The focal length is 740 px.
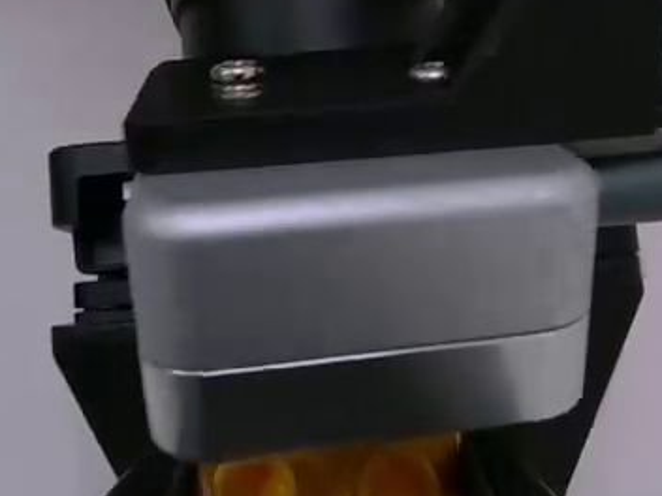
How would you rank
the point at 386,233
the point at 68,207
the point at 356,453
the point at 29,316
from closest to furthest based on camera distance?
the point at 386,233
the point at 356,453
the point at 68,207
the point at 29,316

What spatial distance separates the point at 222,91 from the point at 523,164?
0.030 metres

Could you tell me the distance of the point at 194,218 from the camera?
0.060 metres

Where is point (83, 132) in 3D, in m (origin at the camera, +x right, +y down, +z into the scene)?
(-0.079, -0.037, 0.234)

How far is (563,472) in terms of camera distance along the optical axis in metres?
0.145

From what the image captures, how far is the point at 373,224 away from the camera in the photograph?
0.062 m

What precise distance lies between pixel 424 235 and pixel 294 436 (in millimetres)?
22

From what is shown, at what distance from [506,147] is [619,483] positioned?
0.148 metres

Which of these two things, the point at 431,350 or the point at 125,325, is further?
the point at 125,325

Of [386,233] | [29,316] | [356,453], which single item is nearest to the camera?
[386,233]

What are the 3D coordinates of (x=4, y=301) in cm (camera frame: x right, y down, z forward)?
(-8.8, 1.4, 20.0)

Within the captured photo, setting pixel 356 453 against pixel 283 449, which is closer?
pixel 283 449

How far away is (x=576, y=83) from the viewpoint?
2.60 inches

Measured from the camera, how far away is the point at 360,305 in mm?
64

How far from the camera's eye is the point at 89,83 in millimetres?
247

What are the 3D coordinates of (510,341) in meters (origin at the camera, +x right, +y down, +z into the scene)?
(0.016, 0.008, 0.066)

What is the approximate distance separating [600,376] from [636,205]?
6.5cm

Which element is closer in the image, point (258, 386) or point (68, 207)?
point (258, 386)

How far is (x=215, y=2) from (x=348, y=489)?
0.079 metres

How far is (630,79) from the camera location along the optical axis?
0.066 metres

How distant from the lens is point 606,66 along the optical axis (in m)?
0.066

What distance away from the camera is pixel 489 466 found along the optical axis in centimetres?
8.0
